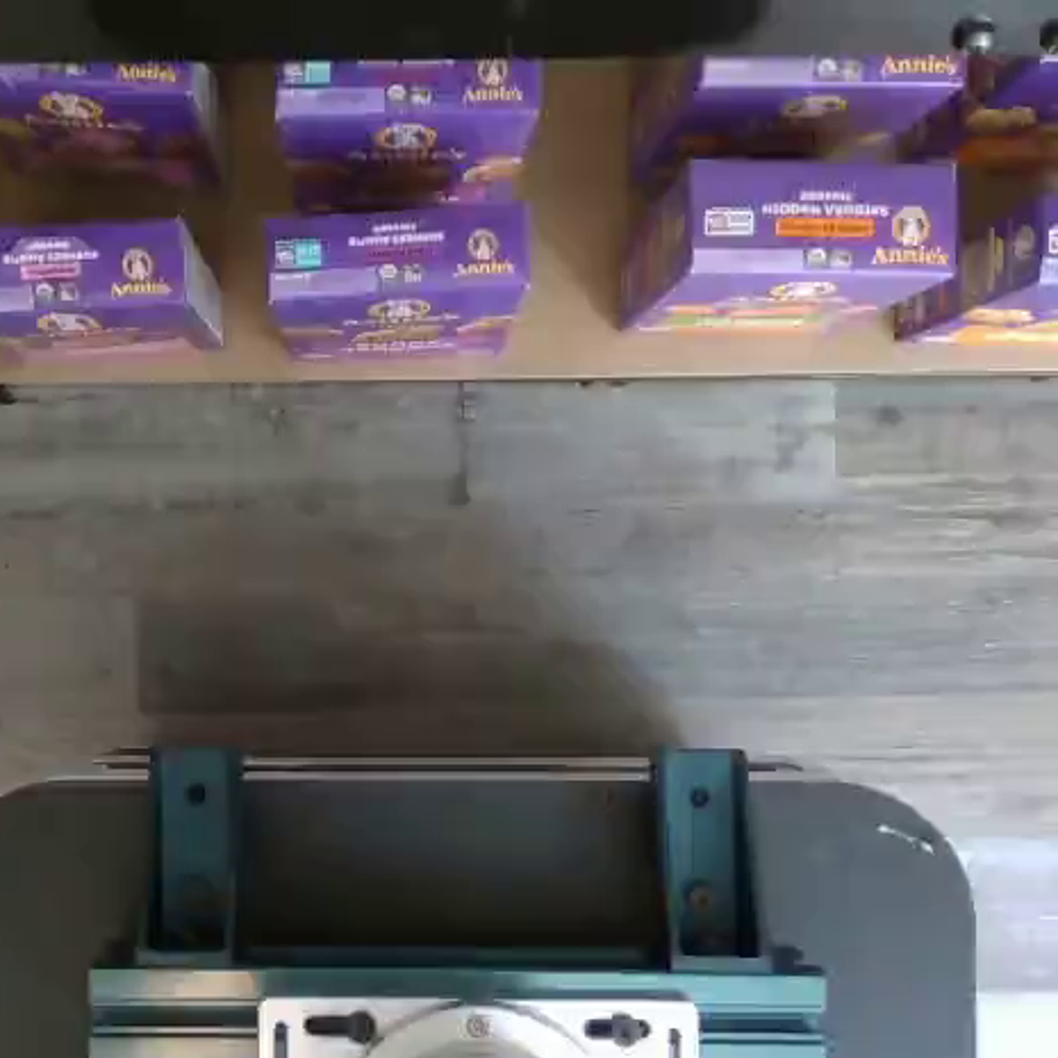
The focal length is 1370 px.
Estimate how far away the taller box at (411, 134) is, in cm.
75.1
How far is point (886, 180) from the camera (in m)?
0.717
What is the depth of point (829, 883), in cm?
66.5
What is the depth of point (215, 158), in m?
0.863
